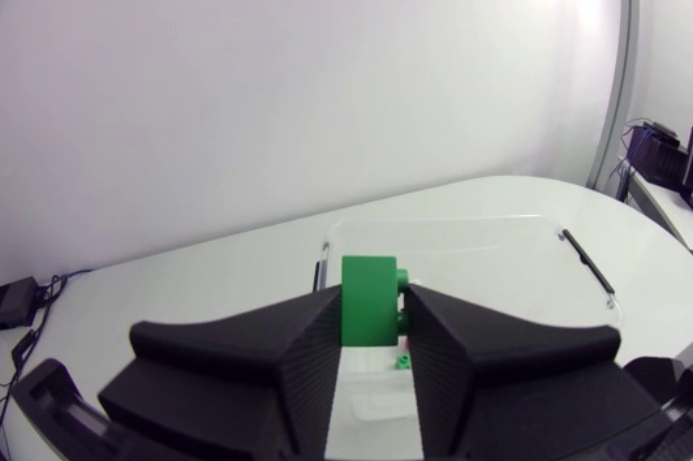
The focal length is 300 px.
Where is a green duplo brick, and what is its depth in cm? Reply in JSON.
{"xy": [366, 300], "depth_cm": 9.8}
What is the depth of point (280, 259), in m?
0.523
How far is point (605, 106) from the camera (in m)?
1.024
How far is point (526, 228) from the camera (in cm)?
34.7
